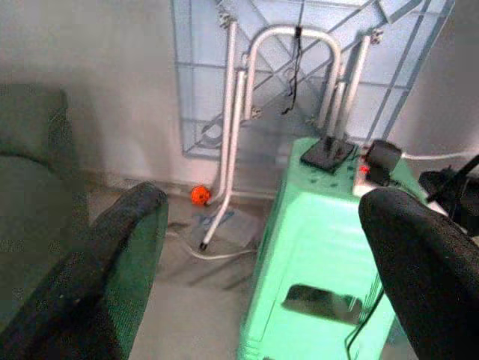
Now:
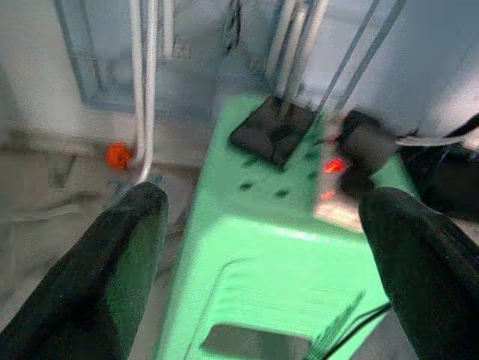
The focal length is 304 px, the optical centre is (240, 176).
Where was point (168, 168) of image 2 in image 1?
[238, 204]
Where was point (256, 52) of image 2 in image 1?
[309, 115]
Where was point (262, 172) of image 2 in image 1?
[321, 175]
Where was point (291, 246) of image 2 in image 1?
[341, 210]
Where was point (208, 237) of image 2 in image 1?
[293, 205]
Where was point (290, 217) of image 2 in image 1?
[340, 195]
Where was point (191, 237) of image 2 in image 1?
[283, 208]
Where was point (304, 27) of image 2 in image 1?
[344, 94]
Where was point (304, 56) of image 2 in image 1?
[346, 113]
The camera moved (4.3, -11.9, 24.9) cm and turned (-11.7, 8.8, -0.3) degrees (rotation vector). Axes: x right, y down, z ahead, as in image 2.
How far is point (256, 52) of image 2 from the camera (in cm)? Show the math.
Match in image 1: (309, 115)
Lens distortion: small
Without the rotation = (309, 115) rotated by (11.7, -8.8, 0.3) degrees = (264, 49)
Parallax in x = 264 - 256 = 8 px, too small to triangulate
Depth by eye: about 73.8 cm
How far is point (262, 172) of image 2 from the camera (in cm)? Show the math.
Match in image 1: (321, 175)
Lens distortion: small
Without the rotation = (321, 175) rotated by (11.7, -8.8, 0.3) degrees = (274, 113)
Parallax in y = 113 - 172 = -59 px
Pixels from centre = 113 - 176 = -63 px
Depth = (focal length * move down - pixels from centre * move ahead) / parallax = (304 * (-11.9) - (-63) * 24.9) / (-59) = (-3617.6 - (-1568.7)) / (-59) = -2048.9 / (-59) = 34.7 cm
